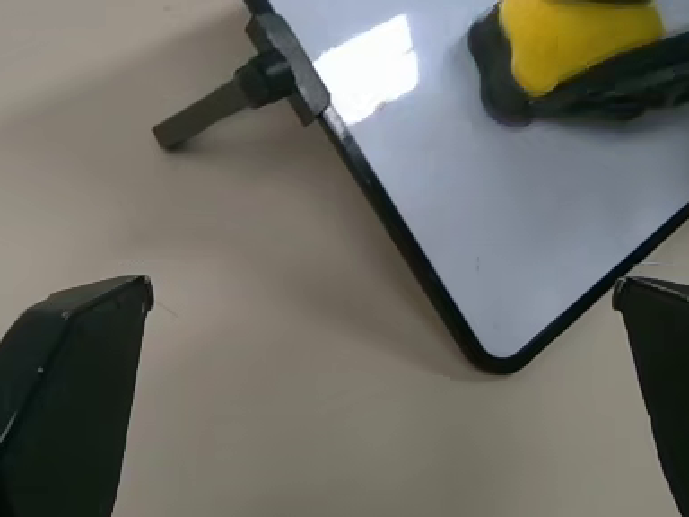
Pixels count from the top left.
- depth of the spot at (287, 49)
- 7.7 inches
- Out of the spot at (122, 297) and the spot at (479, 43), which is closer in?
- the spot at (122, 297)
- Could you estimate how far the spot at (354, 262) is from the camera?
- 9.7 inches
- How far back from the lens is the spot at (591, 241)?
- 9.1 inches
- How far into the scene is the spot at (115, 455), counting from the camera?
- 3.4 inches
